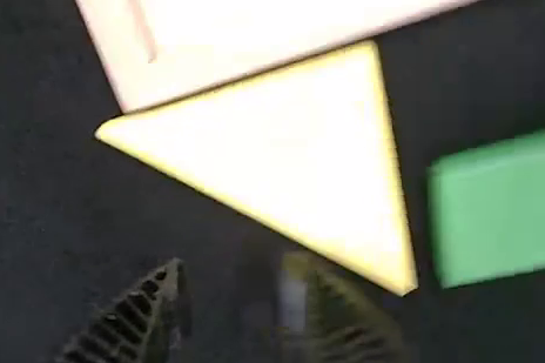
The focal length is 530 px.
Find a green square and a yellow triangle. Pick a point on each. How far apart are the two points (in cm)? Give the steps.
Green square: at (515, 220), depth ≈ 14.3 cm
Yellow triangle: at (291, 173), depth ≈ 14.8 cm
Difference across the image ≈ 6.0 cm
Depth difference = 14.8 - 14.3 = 0.5 cm
Straight-line distance = sqrt(difference across the image^2 + depth difference^2) = sqrt(6.0^2 + 0.5^2) = 6.0 cm
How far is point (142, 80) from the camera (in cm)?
13.7
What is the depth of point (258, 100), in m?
0.139
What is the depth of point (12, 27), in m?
0.132
